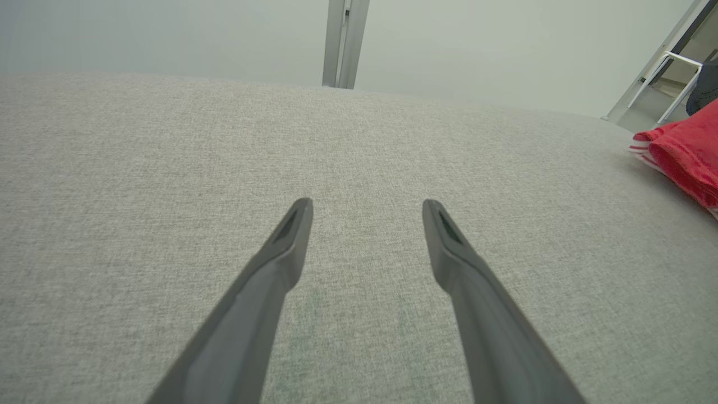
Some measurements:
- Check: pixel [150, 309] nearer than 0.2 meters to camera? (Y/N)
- Y
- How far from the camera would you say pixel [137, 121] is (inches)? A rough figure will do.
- approximately 9 inches
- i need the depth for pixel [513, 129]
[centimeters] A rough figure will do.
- approximately 35 centimeters
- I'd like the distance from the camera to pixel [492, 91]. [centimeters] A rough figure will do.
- approximately 77 centimeters
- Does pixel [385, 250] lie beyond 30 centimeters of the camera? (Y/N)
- N
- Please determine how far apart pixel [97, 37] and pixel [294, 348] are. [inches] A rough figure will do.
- approximately 28 inches
